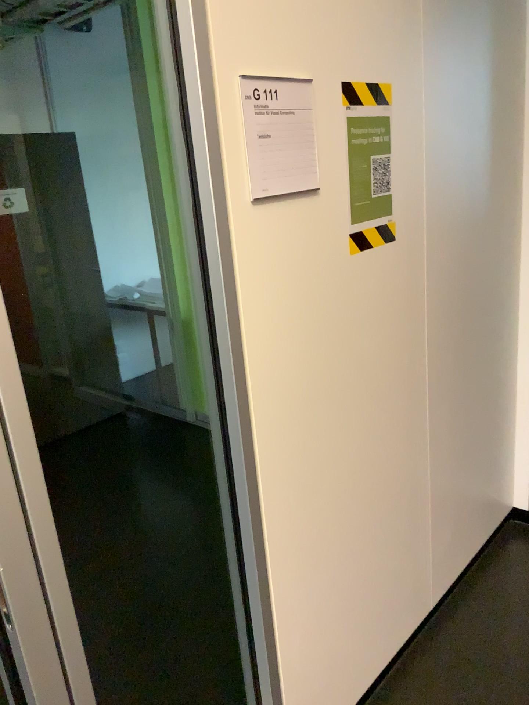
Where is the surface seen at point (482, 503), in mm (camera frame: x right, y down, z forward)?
(860, 626, 2309)

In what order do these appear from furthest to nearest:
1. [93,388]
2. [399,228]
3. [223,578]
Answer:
[93,388]
[223,578]
[399,228]

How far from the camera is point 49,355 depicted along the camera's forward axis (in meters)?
3.78

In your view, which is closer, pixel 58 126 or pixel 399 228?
pixel 399 228

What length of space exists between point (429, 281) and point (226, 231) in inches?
33.6

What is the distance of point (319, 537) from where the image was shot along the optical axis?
144 cm

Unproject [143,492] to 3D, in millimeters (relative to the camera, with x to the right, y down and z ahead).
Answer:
(-621, 767, 3041)

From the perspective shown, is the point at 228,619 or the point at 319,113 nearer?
the point at 319,113

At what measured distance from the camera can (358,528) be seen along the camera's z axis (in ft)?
5.19

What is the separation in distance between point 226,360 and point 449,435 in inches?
43.8

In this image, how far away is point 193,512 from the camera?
282 centimetres

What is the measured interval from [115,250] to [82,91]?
46.6 inches

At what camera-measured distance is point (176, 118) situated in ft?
3.48

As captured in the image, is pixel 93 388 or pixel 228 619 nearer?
pixel 228 619

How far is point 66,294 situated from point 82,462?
108cm

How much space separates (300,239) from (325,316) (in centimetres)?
20

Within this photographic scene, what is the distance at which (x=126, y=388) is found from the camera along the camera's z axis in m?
4.33

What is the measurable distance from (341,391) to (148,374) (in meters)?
3.16

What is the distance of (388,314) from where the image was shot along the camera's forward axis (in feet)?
5.14

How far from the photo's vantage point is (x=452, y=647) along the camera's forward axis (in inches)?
75.0

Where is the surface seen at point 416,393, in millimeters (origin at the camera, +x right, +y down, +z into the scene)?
(454, 146, 1747)

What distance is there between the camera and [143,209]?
4367 millimetres

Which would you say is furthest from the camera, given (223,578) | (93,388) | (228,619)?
(93,388)
